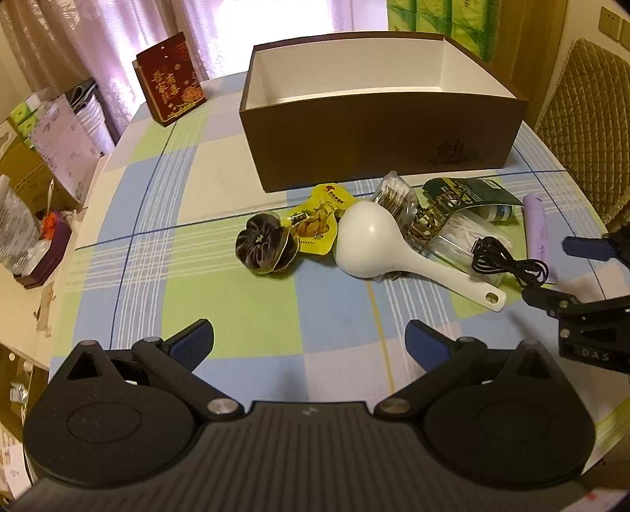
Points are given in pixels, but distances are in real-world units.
<question>How far do you reckon the point at (x=477, y=123) is from the point at (x=246, y=168)?</question>
<answer>312 millimeters</answer>
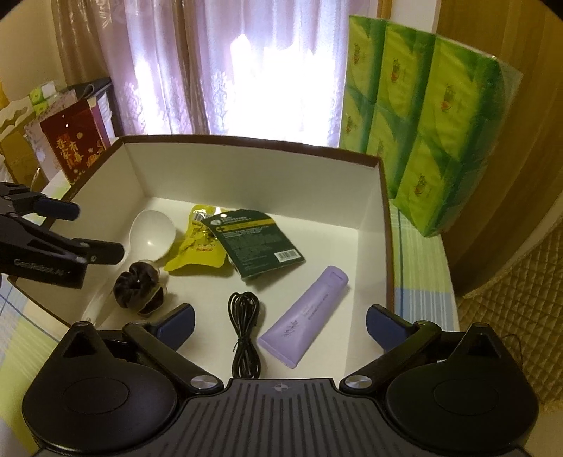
<question>How far do you reckon the point at (x=470, y=166) is from the point at (x=405, y=168)?</question>
<answer>104 millimeters</answer>
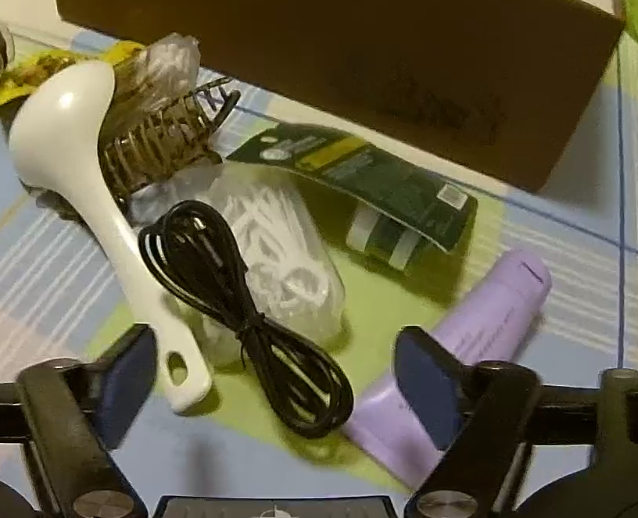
<question>How far do you reckon the point at (x=188, y=144) is from the point at (x=386, y=19)?</question>
<answer>119 millimeters</answer>
